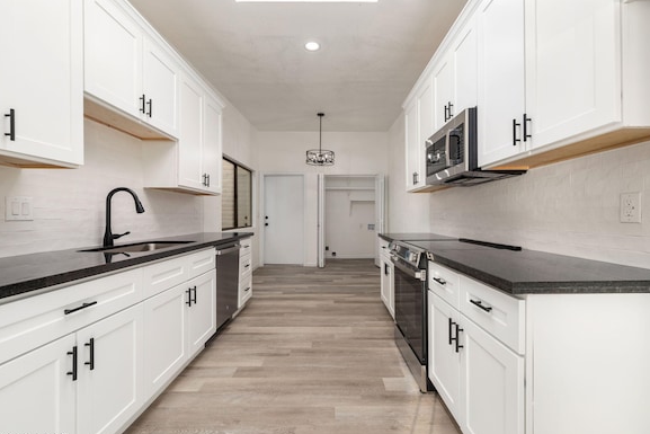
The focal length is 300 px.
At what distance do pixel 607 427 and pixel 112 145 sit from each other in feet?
9.94

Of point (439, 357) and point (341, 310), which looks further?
point (341, 310)

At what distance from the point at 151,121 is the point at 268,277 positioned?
3541 mm

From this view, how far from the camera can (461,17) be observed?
199 cm

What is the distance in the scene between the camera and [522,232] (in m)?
1.94

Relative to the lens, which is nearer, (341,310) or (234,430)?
(234,430)

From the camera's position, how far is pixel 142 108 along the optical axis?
2074mm

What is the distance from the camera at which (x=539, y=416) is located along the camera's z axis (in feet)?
3.15

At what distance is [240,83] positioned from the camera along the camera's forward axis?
13.2ft

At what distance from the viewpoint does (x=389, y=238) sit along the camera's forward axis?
301cm

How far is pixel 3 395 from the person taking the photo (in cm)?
93

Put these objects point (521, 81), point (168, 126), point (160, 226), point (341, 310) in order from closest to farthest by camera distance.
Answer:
1. point (521, 81)
2. point (168, 126)
3. point (160, 226)
4. point (341, 310)

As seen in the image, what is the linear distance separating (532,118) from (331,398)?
6.11 ft

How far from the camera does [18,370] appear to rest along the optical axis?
969mm

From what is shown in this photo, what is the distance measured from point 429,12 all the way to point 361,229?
519 centimetres

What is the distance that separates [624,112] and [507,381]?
3.16 ft

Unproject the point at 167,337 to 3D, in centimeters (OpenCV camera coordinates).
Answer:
(-97, 74, 187)

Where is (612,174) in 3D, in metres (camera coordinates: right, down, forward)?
(1.27, -0.19, 1.31)

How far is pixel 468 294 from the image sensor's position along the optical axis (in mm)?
1364

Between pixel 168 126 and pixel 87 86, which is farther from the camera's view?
pixel 168 126

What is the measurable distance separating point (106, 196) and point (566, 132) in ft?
8.87

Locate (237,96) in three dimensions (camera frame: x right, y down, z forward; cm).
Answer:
(-128, -176, 448)

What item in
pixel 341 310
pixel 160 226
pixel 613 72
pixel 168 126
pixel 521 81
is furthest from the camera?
pixel 341 310
